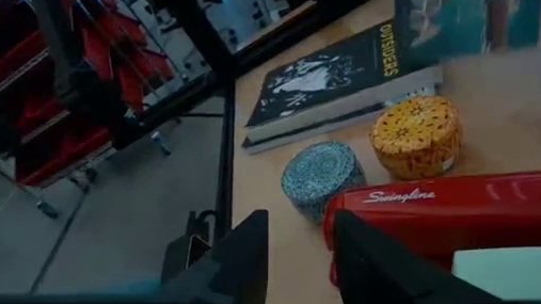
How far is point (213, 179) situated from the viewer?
0.416m

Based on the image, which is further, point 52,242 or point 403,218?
point 52,242

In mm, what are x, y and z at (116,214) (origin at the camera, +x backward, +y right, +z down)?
(-2146, -970, 398)

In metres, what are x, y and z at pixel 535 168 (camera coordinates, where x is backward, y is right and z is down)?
(-0.222, 0.171, 0.010)

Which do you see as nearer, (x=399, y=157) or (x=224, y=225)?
(x=399, y=157)

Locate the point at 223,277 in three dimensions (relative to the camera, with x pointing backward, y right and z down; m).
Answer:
(-0.062, -0.009, 0.023)

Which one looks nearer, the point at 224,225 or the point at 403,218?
the point at 403,218

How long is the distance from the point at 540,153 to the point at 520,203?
10.3cm

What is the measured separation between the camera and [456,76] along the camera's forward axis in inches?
12.82

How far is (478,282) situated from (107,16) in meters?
2.765

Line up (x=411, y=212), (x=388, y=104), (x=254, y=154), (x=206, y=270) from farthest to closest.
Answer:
(x=254, y=154)
(x=388, y=104)
(x=411, y=212)
(x=206, y=270)

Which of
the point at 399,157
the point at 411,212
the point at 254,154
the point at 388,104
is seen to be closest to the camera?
the point at 411,212

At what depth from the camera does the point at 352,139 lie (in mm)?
338

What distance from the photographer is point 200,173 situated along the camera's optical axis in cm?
199.4

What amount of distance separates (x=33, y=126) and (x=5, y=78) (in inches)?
14.39

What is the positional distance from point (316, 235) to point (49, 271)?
93.38 inches

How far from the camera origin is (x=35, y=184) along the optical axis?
97.38 inches

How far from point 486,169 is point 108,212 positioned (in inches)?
93.12

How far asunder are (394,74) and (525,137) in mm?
127

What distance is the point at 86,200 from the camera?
256.5cm

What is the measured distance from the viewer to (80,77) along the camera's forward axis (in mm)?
579

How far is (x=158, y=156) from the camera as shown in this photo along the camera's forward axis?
2468 millimetres

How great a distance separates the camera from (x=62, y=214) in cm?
258.8
